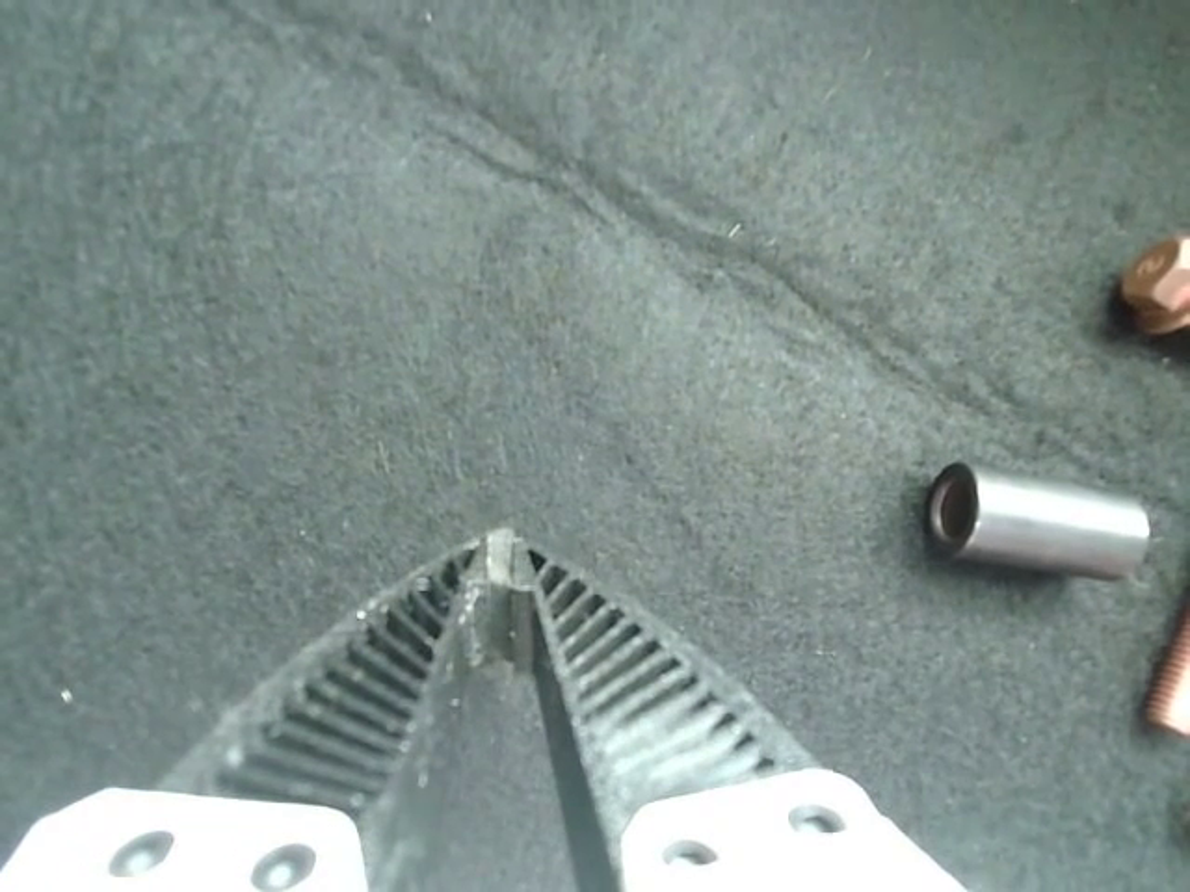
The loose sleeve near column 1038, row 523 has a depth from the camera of 148 mm.
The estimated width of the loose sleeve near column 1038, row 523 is 16 mm.
